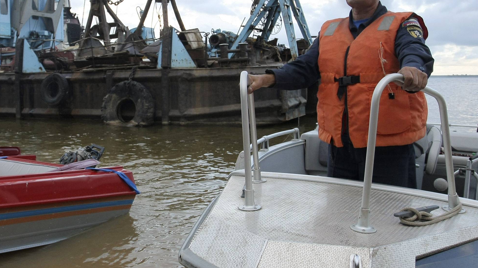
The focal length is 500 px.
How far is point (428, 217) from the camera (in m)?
2.203
